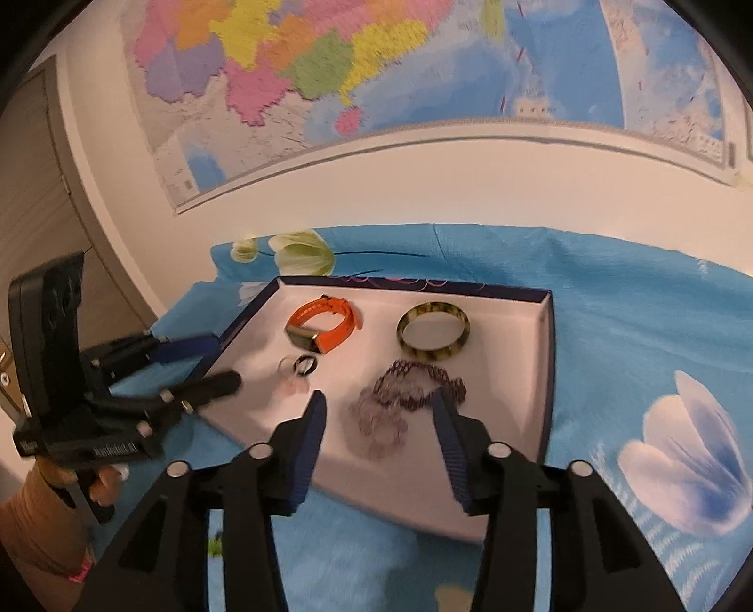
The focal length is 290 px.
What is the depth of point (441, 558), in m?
0.118
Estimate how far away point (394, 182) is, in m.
0.287
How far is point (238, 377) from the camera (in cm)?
15.9
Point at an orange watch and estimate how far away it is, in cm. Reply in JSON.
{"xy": [307, 338], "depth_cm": 24.5}
